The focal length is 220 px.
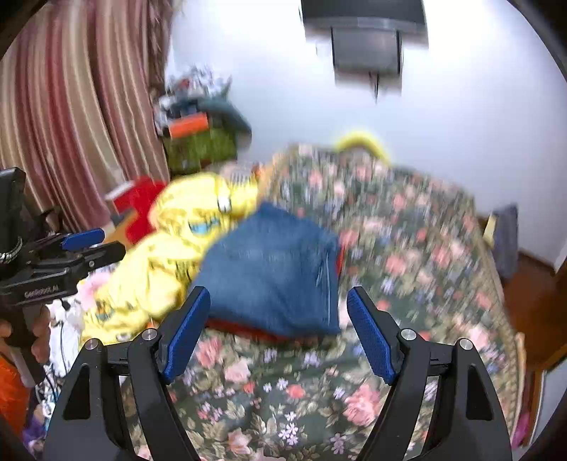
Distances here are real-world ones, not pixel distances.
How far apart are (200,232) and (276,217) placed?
186 millimetres

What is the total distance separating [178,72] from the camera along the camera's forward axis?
1.264m

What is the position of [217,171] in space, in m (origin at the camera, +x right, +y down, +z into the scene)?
(-0.311, -0.333, 1.094)

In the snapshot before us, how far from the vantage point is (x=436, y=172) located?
42.76 inches

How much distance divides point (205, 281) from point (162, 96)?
2040mm

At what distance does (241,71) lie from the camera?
130.9 centimetres

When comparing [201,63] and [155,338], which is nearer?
[155,338]

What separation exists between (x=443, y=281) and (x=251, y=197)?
0.535 meters

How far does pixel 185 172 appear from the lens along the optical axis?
5.126 ft

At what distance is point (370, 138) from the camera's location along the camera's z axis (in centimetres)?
121.1

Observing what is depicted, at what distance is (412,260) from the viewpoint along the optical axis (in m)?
0.383

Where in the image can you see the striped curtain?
[78, 117]

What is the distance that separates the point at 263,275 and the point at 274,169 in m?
0.394

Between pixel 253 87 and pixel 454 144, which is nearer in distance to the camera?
pixel 454 144

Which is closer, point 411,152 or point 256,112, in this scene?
point 411,152

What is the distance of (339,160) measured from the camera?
0.664m

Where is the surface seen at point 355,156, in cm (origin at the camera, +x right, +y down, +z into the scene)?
(26.8, -26.4, 68.2)

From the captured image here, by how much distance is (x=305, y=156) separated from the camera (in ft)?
2.153
